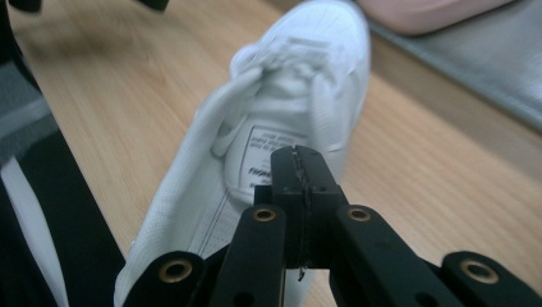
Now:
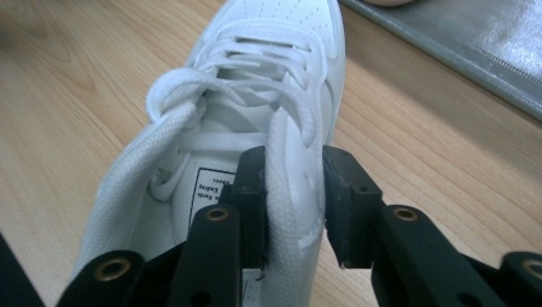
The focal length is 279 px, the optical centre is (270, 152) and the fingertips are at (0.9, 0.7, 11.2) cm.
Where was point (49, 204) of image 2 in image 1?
[122, 161]
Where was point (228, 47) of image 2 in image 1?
[282, 43]
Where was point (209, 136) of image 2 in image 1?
[263, 102]
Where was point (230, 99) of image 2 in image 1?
[282, 74]
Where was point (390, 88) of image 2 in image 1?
[407, 98]
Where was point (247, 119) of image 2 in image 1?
[292, 91]
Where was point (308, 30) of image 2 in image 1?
[341, 37]
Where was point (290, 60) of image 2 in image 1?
[326, 54]
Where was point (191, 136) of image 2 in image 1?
[248, 103]
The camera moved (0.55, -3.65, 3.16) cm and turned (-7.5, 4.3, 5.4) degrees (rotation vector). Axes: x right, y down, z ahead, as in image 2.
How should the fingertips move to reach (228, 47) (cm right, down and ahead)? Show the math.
Match in image 1: (282, 43)
Lens distortion: small
Corrected for the turn = (282, 43) rotated by (7.5, -4.3, -5.4) degrees = (248, -1)
Parallax in y = -1 - 47 = -48 px
Pixels from centre = -1 - 152 = -153 px
Depth = (focal length × move down - pixels from centre × move ahead) / parallax = (279 × (-3.65) - (-153) × 3.16) / (-48) = (-1018.35 - (-483.48)) / (-48) = -534.87 / (-48) = 11.1 cm
Right of the camera = (x - centre x) × depth / focal length = (228 - 270) × 11.1 / 279 = -1.7 cm
Down from the camera = (y - centre y) × depth / focal length = (47 - 152) × 11.1 / 279 = -4.2 cm
Offset = (right, down, depth) - fingertips = (-1.7, -4.2, 11.1) - (0.9, 0.7, 11.2) = (-2.6, -4.9, -0.1) cm
Between the fingers? no
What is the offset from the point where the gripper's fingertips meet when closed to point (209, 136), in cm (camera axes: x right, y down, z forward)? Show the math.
Match in image 1: (263, 102)
Lens distortion: small
Corrected for the turn = (263, 102) rotated by (7.5, -4.3, -5.4) degrees = (235, 65)
Parallax in y = 65 - 136 = -71 px
Pixels from centre = 65 - 152 = -87 px
Depth = (focal length × move down - pixels from centre × move ahead) / parallax = (279 × (-3.65) - (-87) × 3.16) / (-71) = (-1018.35 - (-274.92)) / (-71) = -743.43 / (-71) = 10.5 cm
Right of the camera = (x - centre x) × depth / focal length = (209 - 270) × 10.5 / 279 = -2.3 cm
Down from the camera = (y - centre y) × depth / focal length = (136 - 152) × 10.5 / 279 = -0.6 cm
Offset = (right, down, depth) - fingertips = (-2.3, -0.6, 10.5) - (0.9, 0.7, 11.2) = (-3.2, -1.3, -0.7) cm
Between the fingers? maybe
